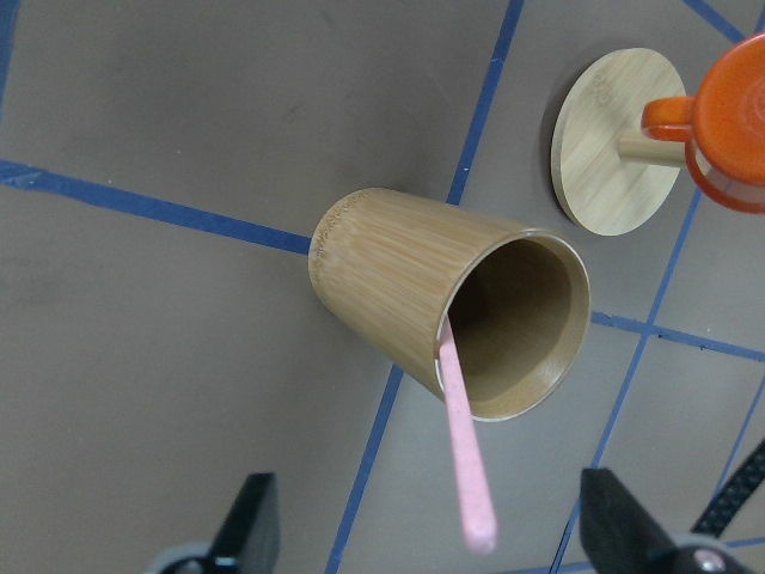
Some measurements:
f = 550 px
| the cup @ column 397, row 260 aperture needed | 7.3 centimetres |
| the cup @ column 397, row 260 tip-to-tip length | 14.7 centimetres |
